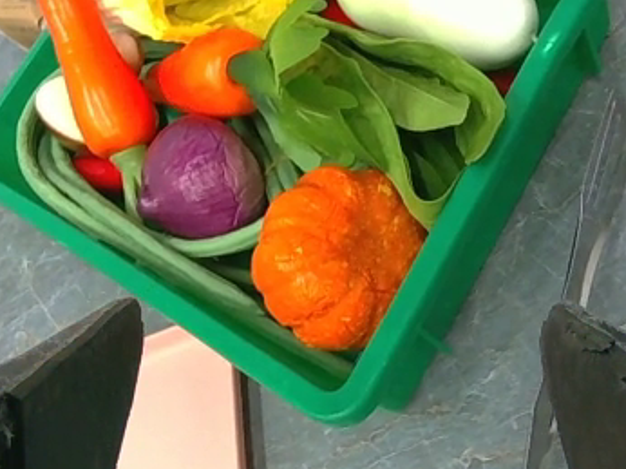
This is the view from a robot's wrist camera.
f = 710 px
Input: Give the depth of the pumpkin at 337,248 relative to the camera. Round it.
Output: 28 centimetres.
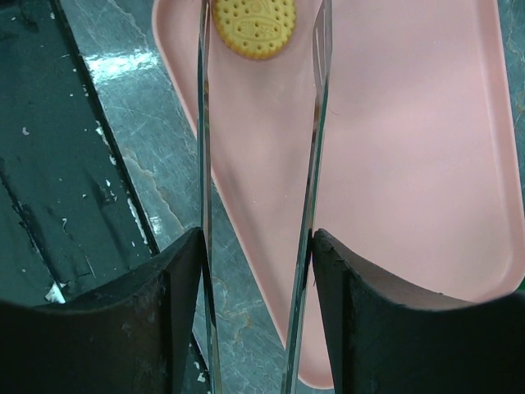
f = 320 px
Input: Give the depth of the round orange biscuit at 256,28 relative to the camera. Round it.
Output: 18 centimetres.
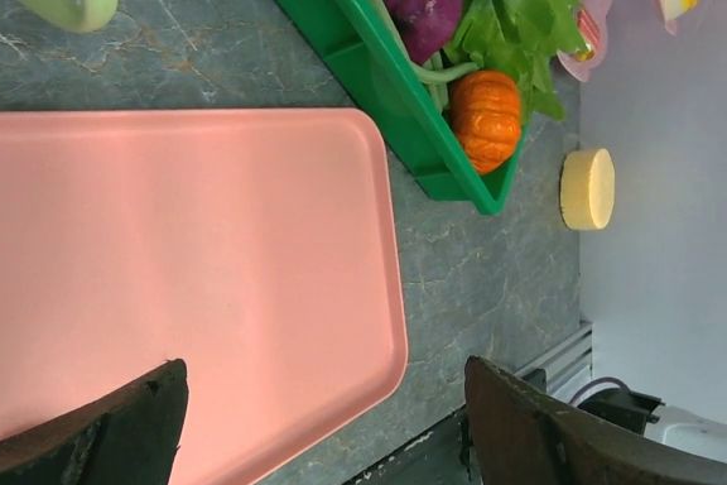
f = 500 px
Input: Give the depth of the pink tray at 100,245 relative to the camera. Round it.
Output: 24 centimetres.
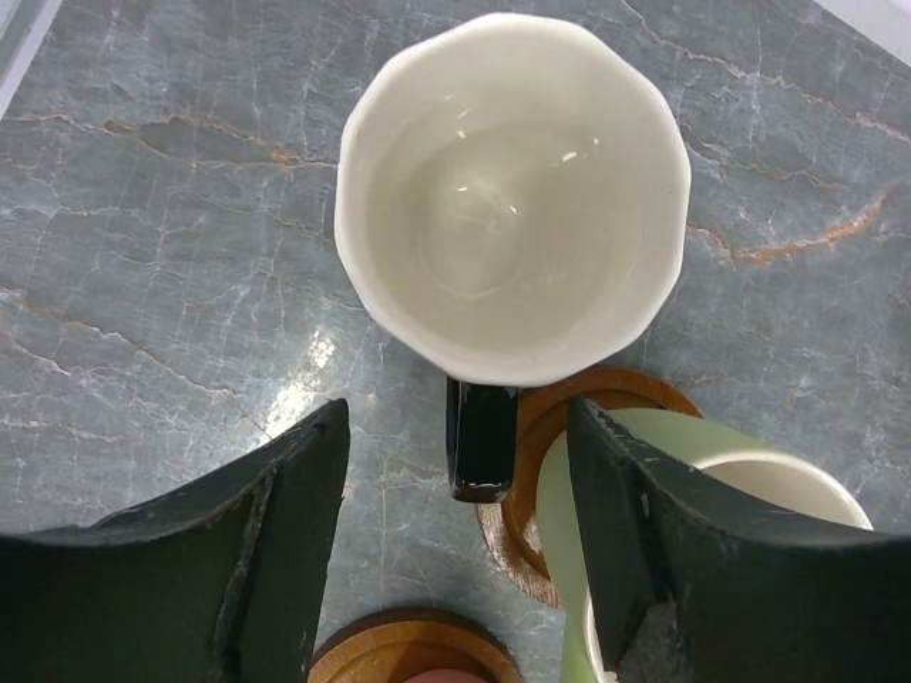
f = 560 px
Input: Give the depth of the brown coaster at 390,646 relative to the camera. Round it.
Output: 24 centimetres.
